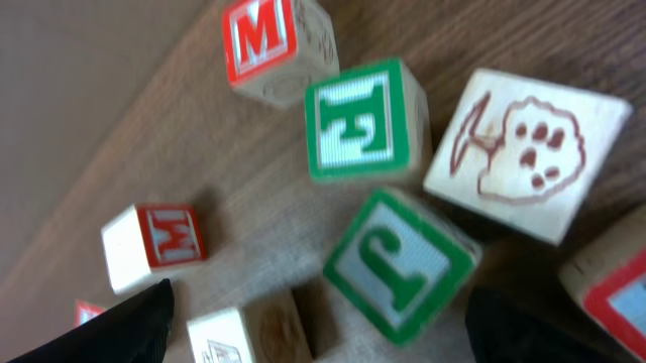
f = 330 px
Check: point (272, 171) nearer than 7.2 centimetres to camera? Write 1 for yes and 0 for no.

0

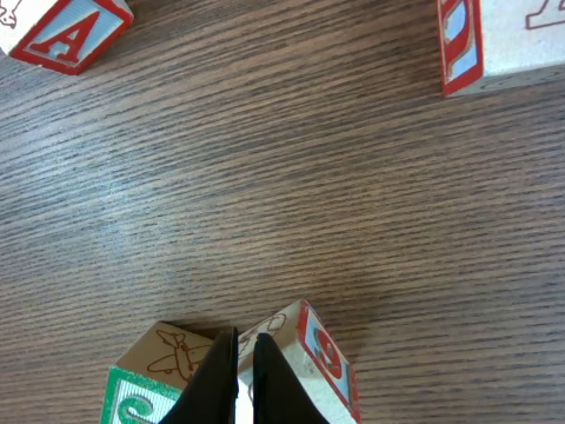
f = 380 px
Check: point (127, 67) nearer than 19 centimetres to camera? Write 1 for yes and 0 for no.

1

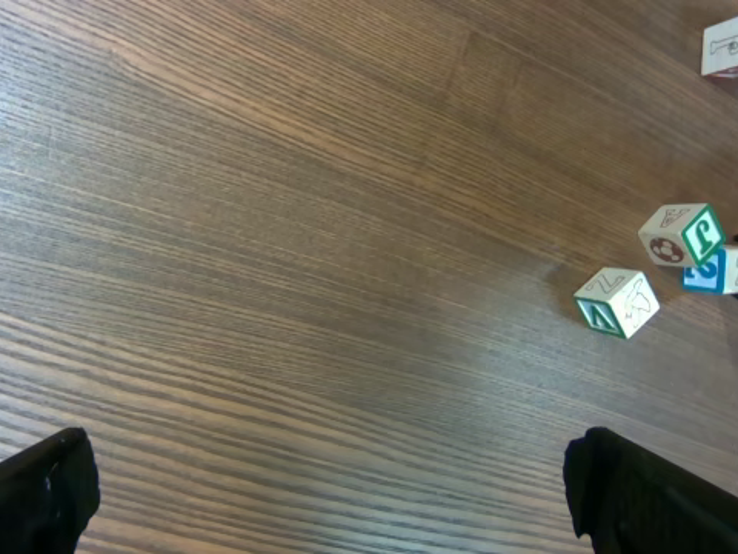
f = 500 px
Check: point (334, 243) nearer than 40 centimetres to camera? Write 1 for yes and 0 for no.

1

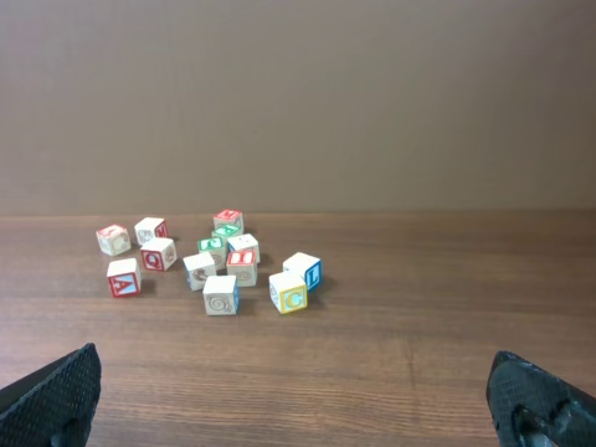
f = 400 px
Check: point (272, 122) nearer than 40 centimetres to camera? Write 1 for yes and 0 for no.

0

